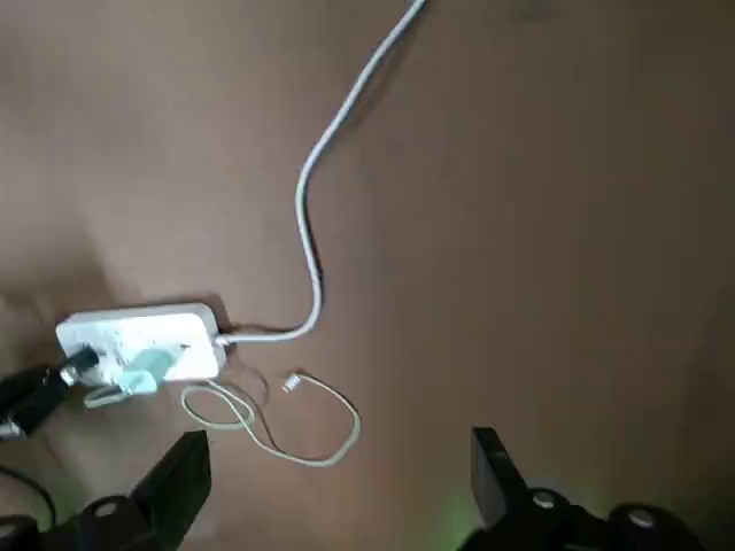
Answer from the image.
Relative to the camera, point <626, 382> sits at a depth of 0.53 m.
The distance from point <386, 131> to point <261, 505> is 0.56 m.
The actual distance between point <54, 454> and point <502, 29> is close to 0.78 m.
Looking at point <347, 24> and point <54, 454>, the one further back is point <54, 454>.
